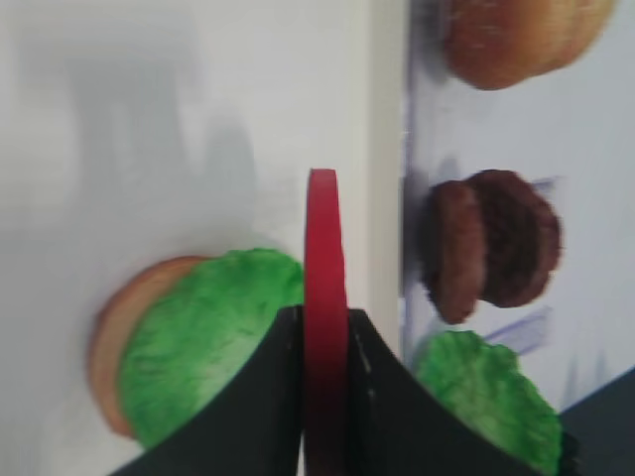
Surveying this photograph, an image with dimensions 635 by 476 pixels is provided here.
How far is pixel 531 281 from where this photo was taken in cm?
28.6

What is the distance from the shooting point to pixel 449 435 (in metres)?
0.067

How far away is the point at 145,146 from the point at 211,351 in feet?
0.358

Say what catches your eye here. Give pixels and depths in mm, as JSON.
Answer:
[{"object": "slice", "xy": [324, 249], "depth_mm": 102}]

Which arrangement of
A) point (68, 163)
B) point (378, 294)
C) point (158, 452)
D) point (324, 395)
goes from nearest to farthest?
point (158, 452), point (324, 395), point (68, 163), point (378, 294)

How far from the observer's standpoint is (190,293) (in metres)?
0.239

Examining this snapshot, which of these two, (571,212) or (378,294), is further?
(571,212)

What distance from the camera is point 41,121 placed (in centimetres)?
21.6

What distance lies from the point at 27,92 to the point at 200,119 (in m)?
0.076

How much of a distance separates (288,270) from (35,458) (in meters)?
0.155

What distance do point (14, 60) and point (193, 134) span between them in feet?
0.266

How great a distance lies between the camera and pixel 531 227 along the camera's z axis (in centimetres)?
28.6

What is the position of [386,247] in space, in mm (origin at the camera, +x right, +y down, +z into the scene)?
(43, 20, 309)

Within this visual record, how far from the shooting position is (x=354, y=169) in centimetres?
30.1

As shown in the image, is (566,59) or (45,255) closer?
(45,255)

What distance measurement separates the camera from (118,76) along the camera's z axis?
0.747 ft

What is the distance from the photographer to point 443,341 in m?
0.356

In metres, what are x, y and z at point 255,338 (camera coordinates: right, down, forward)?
(-0.034, 0.066, 0.263)
